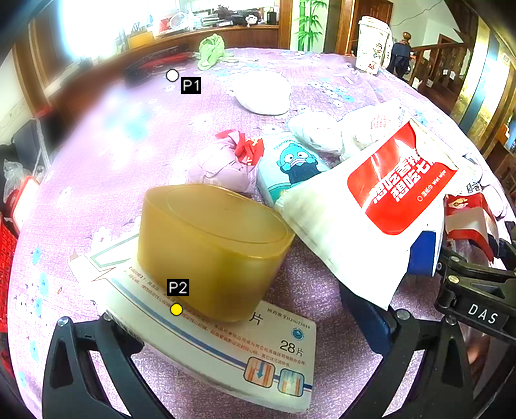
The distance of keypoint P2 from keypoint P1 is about 0.460 m.
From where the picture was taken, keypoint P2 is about 0.066 m away.
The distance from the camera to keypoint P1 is 0.331 m.
